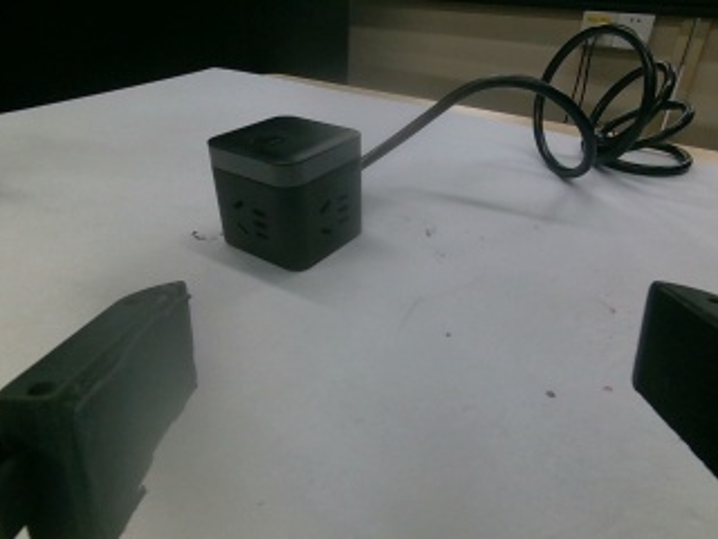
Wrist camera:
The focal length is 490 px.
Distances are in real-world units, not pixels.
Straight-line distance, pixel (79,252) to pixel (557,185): 30 cm.
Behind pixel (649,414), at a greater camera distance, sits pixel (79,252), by 10 cm.
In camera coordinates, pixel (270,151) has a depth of 22 cm.
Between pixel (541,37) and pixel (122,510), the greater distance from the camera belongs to pixel (541,37).
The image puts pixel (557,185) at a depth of 33 cm.
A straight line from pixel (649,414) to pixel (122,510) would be 17 cm long.
